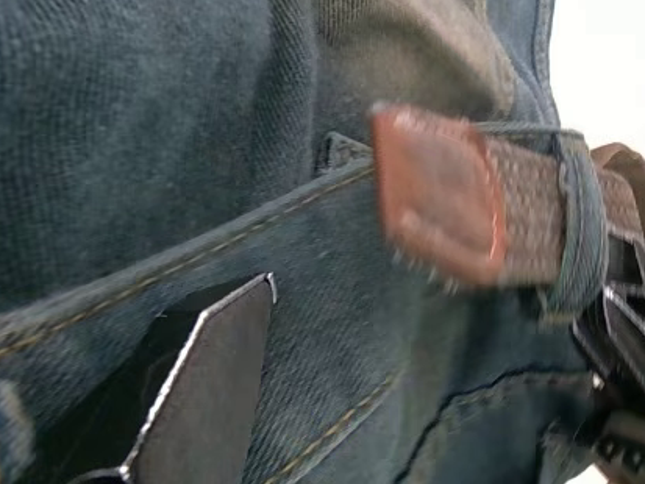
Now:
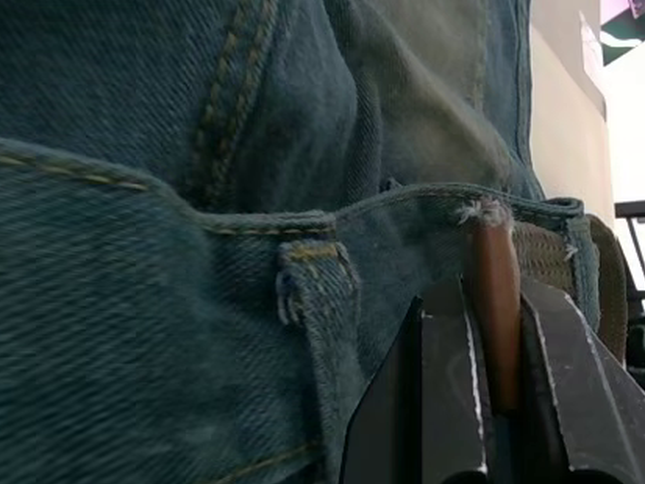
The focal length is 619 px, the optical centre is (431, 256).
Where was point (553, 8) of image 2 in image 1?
out of view
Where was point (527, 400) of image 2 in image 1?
on the gripper
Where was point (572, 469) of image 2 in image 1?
on the gripper
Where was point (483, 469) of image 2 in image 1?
on the gripper
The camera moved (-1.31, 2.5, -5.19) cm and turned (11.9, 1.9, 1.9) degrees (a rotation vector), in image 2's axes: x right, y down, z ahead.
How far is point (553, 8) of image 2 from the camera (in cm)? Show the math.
In image 1: out of view, so can't triangulate
Depth by eye ≈ 44.3 cm
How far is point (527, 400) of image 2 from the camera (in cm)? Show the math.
In image 1: it moves with the camera, so can't triangulate
Depth by eye ≈ 7.2 cm
